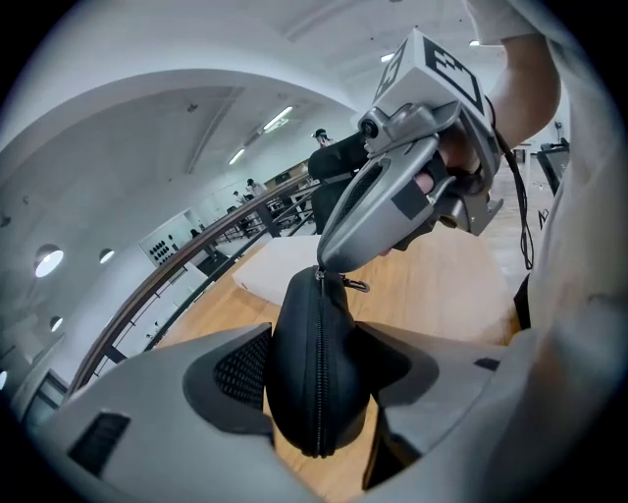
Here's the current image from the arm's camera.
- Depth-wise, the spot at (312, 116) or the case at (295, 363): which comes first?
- The case at (295, 363) sits closer.
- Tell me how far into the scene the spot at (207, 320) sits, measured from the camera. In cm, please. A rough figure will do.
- Roughly 42 centimeters from the viewpoint.
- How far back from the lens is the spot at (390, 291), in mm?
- The spot at (390, 291) sits about 274 millimeters away.
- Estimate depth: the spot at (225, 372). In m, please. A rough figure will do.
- Depth: 0.05 meters.
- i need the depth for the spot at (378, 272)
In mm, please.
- I'd say 327 millimeters.
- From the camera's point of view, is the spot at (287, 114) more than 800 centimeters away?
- no
